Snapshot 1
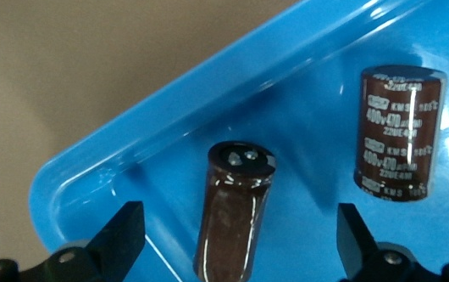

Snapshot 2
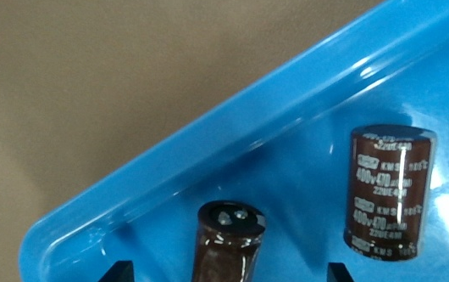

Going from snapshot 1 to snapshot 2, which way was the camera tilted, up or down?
Up
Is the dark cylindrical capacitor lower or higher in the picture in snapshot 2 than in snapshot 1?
Lower
